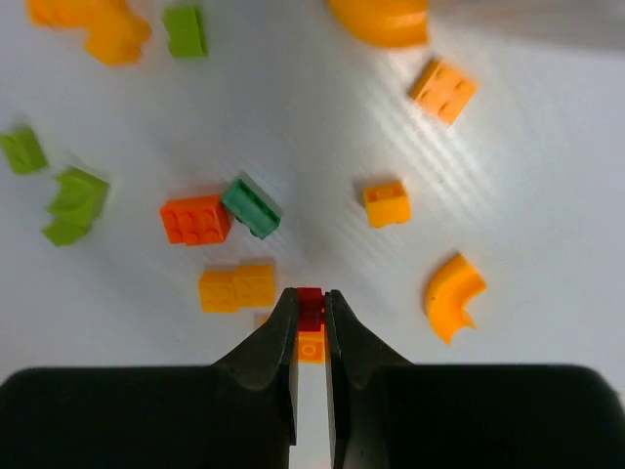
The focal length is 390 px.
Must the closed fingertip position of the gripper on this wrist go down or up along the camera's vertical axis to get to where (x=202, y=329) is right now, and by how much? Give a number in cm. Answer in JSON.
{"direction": "down", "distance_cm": 2.3}

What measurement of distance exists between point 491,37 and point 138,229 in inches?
6.02

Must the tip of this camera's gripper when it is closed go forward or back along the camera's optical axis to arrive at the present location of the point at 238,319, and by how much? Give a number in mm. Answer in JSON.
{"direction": "forward", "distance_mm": 36}

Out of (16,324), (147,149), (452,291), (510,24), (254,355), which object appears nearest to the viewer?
(254,355)

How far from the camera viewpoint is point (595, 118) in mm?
137

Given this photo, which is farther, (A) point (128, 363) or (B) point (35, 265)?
(A) point (128, 363)

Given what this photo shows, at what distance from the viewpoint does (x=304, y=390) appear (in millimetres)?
206

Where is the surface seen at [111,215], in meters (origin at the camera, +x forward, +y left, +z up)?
(0.161, 0.087, 0.010)

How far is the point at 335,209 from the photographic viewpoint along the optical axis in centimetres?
15.7

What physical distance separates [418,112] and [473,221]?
5.1 centimetres

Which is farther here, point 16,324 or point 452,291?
point 16,324

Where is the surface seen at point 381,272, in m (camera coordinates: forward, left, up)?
(0.170, -0.027, -0.014)

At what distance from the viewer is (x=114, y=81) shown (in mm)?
136

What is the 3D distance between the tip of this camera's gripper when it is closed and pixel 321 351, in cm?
3.3

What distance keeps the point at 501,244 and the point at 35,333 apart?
8.95 inches

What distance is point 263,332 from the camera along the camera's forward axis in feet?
0.322

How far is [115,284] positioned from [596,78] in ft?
0.689

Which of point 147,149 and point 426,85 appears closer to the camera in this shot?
point 426,85

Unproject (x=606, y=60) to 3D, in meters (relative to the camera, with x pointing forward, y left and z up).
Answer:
(0.128, -0.097, 0.060)

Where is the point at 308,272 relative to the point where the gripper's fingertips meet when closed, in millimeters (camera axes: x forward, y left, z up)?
(22, 2, 7)

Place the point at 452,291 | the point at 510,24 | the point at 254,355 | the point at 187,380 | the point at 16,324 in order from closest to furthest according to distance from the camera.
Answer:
the point at 187,380 → the point at 254,355 → the point at 510,24 → the point at 452,291 → the point at 16,324

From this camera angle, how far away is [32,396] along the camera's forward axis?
0.032 m

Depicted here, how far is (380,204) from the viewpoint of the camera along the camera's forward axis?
14.0 centimetres

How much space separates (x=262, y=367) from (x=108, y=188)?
0.118 metres

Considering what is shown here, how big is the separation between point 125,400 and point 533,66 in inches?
5.94

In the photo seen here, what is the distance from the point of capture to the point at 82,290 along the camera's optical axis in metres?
0.179

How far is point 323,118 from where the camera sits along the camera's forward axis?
0.140m
